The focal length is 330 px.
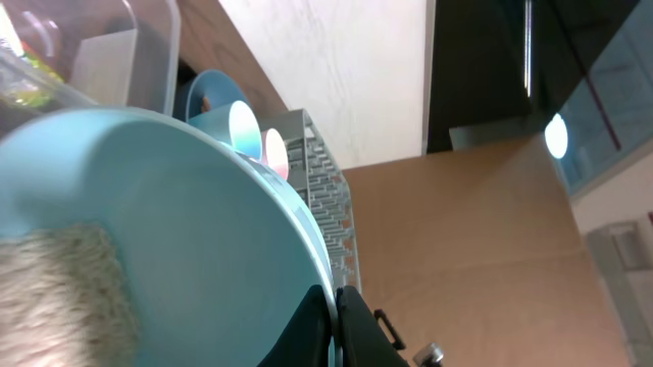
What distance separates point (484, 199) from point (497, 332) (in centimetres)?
42.6

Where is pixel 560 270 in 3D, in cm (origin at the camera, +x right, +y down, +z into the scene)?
(71.9, 26.9, 101.9)

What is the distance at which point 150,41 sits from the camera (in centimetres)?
24.6

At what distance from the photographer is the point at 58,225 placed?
0.379 feet

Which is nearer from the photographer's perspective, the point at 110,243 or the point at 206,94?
the point at 110,243

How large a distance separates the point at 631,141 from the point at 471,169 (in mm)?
1811

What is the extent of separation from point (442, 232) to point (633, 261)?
211.1cm

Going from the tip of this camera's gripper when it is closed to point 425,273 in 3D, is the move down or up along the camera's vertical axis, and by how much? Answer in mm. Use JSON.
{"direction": "down", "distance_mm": 265}

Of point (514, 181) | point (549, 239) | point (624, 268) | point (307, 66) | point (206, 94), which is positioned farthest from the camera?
point (624, 268)

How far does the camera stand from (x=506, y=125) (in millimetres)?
1218

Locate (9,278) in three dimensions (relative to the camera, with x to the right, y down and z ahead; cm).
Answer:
(-10.1, 3.0, 10.3)

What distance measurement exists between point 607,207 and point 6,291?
295.9 centimetres

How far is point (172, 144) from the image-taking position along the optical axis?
0.353 feet

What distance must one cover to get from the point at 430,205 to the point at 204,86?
94.3 centimetres

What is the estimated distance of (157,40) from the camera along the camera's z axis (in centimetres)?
24.5

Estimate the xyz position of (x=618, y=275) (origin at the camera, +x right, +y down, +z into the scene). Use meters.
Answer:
(2.131, 0.674, 2.413)

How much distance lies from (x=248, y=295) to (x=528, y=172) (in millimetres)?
1245

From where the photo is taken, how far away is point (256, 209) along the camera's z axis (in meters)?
0.113

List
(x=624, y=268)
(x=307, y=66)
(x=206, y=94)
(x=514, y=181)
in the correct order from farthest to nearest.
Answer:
1. (x=624, y=268)
2. (x=514, y=181)
3. (x=307, y=66)
4. (x=206, y=94)

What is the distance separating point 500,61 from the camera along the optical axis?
0.859m

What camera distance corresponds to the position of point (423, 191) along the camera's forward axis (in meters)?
1.202

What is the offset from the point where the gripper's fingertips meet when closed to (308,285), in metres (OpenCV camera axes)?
(-0.006, 0.001, 0.017)

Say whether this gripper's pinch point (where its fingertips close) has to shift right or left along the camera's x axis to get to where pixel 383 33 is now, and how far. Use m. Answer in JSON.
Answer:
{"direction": "right", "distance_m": 0.110}

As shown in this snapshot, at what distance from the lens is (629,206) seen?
85.00 inches

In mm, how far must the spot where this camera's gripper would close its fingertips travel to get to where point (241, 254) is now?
43

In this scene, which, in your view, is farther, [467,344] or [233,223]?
[467,344]

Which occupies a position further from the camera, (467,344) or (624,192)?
(624,192)
